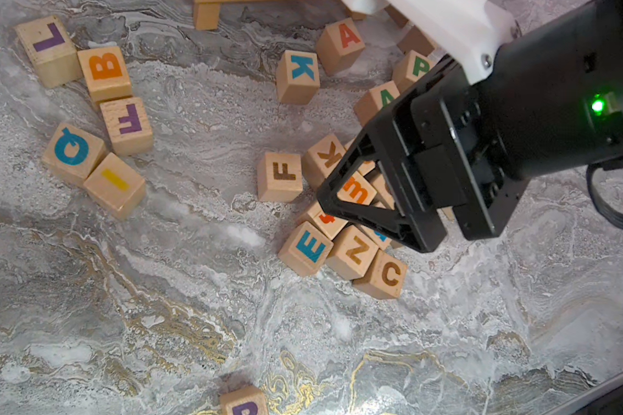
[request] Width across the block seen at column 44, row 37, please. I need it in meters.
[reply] 0.030 metres wide.
